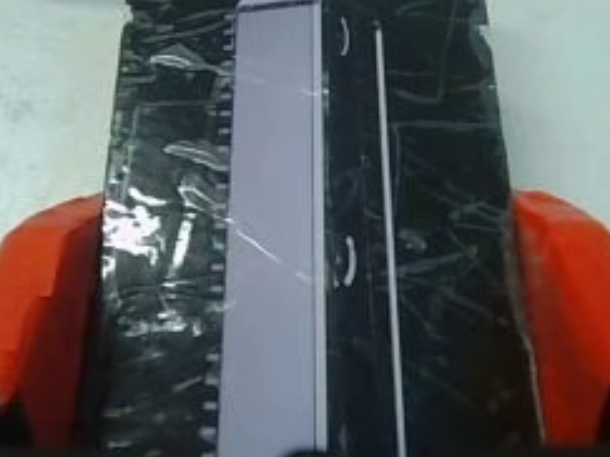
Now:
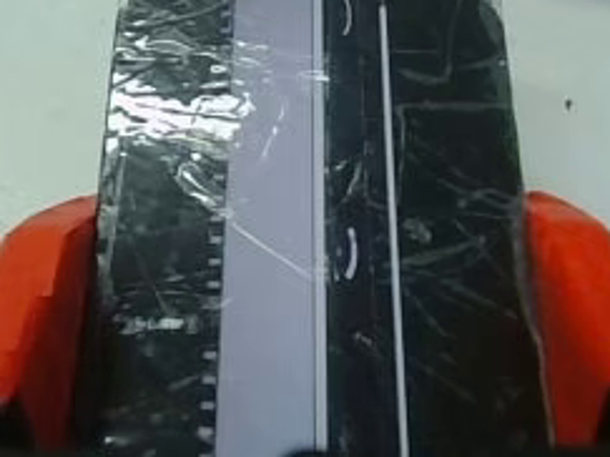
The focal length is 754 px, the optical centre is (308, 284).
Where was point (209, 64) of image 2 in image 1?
moved
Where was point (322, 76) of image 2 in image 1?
moved
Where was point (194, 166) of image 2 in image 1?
moved
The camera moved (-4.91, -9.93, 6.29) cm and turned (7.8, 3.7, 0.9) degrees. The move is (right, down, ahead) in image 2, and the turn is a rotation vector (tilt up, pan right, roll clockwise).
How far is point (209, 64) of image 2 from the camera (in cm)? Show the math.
In image 1: it moved, so can't triangulate
Depth by eye ≈ 11.7 cm
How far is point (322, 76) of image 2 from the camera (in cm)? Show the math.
In image 1: it moved, so can't triangulate
Depth by eye ≈ 11.5 cm
